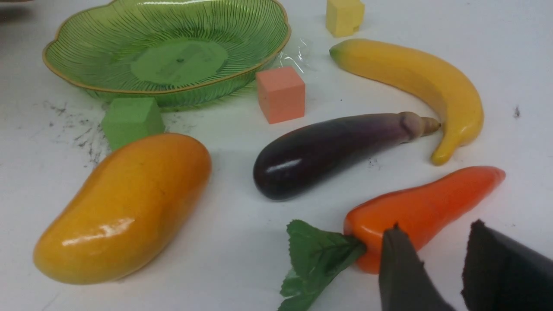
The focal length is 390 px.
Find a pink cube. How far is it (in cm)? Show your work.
Position in the image: (281, 84)
Edge pixels: (277, 68), (287, 120)
Size in pixels = √((287 − 277)² + (120 − 68)²) = 53 px
Physical size ≈ 4.7 cm
Depth = focal length × physical size / size in pixels = 390 × 4.7 / 53 = 34.6 cm
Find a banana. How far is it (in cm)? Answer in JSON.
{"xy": [400, 66], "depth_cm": 36.8}
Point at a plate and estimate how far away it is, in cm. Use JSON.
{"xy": [177, 51], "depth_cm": 46.0}
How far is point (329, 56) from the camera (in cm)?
44.3
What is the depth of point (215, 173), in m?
0.312
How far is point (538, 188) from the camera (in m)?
0.290
